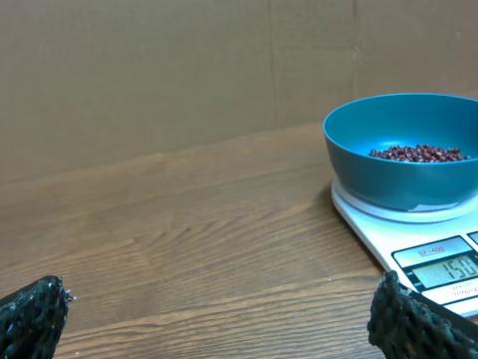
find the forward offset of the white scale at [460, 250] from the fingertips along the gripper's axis 5.9 in
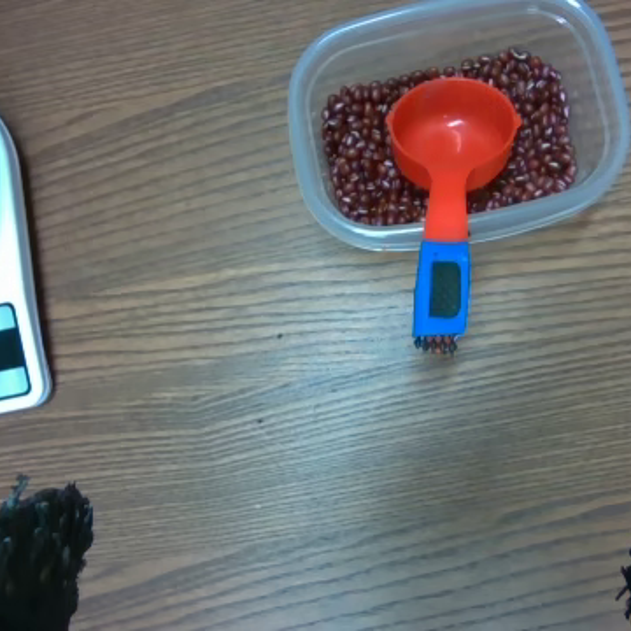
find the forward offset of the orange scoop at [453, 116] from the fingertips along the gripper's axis 10.3 in
